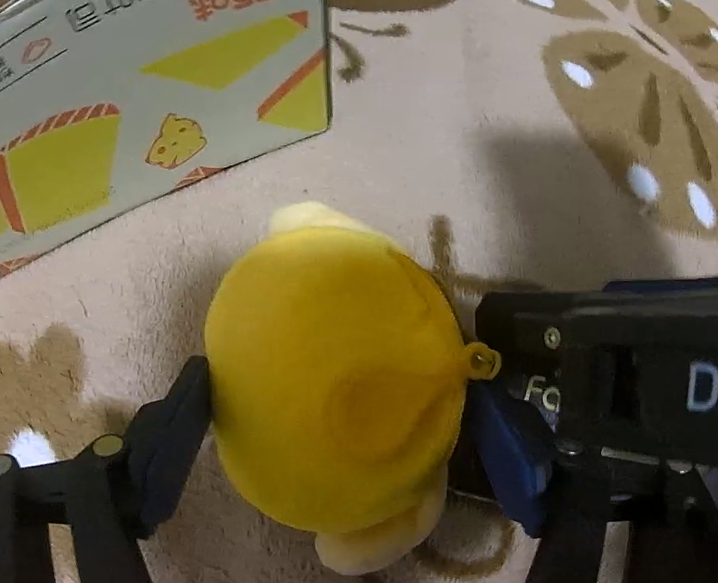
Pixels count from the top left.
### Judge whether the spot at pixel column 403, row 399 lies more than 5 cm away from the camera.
yes

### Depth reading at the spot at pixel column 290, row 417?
9.6 cm from the camera.

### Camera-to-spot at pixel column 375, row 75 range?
Looks like 18.6 cm.

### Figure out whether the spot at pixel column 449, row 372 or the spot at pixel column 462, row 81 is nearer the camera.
The spot at pixel column 449, row 372, by the look of it.

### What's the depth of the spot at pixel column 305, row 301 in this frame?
I'd estimate 10.3 cm.

